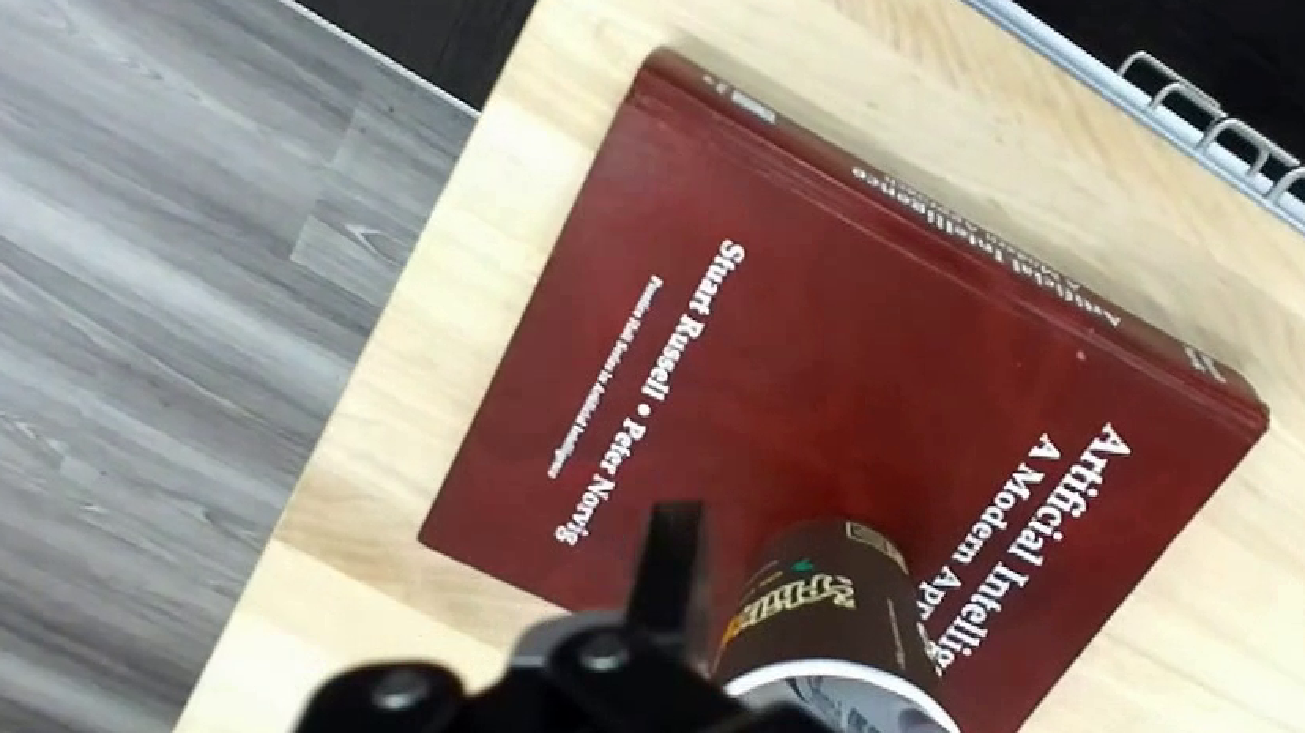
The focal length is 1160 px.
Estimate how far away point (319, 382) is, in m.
1.422
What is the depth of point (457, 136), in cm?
128.6
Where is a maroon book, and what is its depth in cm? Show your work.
Position in the image: (795, 355)
Edges: (534, 291), (1122, 598)
Size in pixels = sqrt((1122 - 534)**2 + (598 - 291)**2) = 663 px
Actual size ~ 24.0 cm
Depth = focal length * actual size / size in pixels = 1160 * 24.0 / 663 = 42.0 cm
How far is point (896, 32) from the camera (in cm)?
38.4
